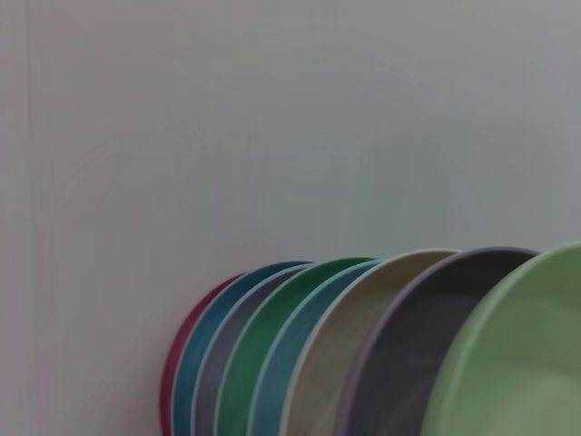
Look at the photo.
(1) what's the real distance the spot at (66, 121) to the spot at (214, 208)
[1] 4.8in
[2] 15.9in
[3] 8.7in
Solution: [1]
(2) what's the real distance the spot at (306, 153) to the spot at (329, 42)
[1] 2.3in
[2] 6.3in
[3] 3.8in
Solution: [3]
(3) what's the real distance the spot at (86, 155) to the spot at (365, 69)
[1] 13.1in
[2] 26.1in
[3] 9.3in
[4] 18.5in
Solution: [3]
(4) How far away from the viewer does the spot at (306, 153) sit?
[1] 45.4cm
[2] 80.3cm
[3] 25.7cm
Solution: [1]
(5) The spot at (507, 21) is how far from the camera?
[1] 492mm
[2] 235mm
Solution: [1]
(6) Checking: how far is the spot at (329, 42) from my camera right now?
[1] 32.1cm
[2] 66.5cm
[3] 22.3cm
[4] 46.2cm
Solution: [4]
